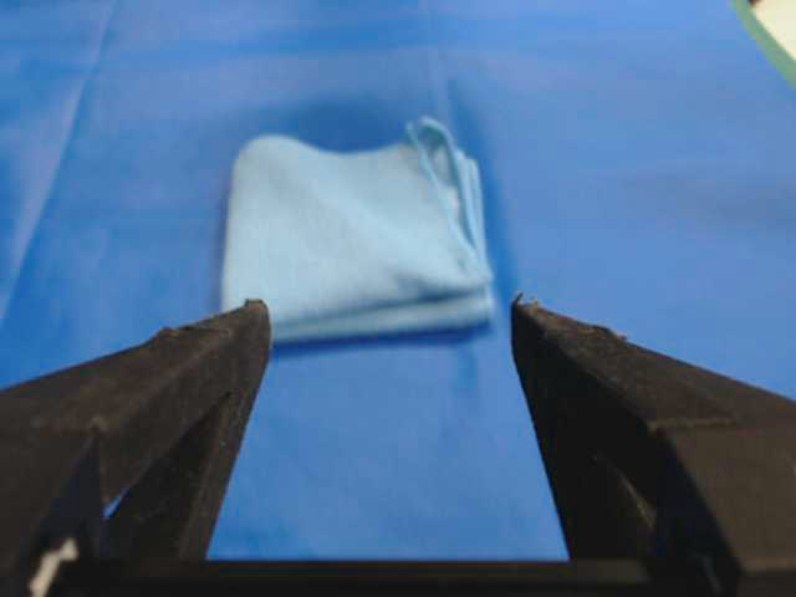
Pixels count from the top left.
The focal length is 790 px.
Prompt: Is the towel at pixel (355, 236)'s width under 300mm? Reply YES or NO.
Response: YES

